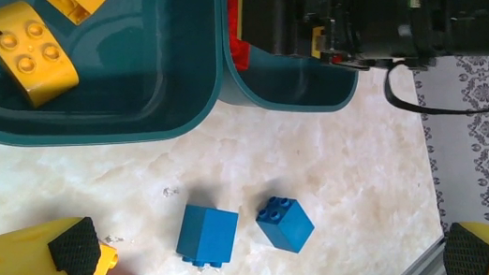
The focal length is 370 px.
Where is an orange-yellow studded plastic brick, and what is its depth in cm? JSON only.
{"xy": [13, 30], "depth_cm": 21.9}
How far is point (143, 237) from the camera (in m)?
0.277
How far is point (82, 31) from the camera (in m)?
0.263
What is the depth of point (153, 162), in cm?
28.9
